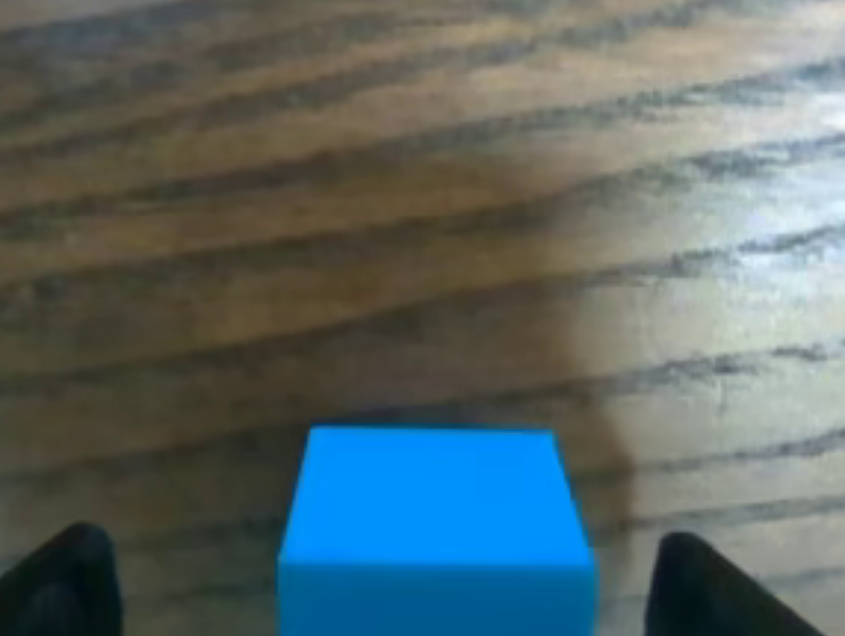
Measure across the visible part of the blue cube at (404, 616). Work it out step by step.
Actual size ≈ 2.5 cm
Edges: (282, 616), (595, 616)
Size in the image = 595 - 282 = 313 px
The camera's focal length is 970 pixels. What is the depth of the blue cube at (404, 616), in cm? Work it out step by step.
Depth = focal length * actual size / size in the image = 970 * 2.5 / 313 = 7.7 cm
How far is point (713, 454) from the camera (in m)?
0.100
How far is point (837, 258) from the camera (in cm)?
9.5
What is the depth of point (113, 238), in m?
0.096
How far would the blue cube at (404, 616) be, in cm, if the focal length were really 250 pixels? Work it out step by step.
Depth = focal length * actual size / size in the image = 250 * 2.5 / 313 = 2.0 cm
